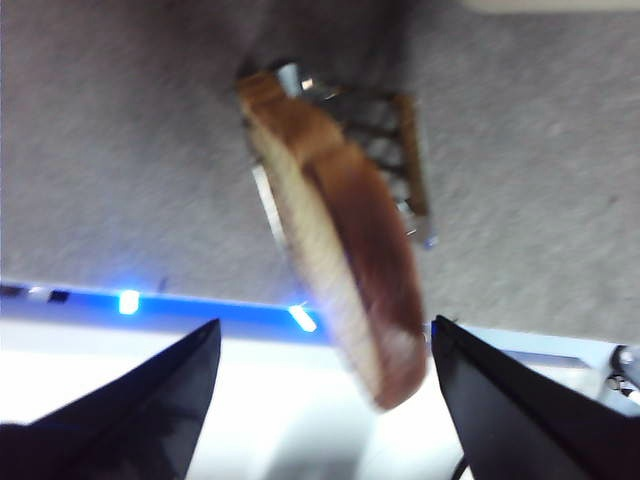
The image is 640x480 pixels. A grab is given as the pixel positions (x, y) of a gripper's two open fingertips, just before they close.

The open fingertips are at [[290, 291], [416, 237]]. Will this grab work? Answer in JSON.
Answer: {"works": true}

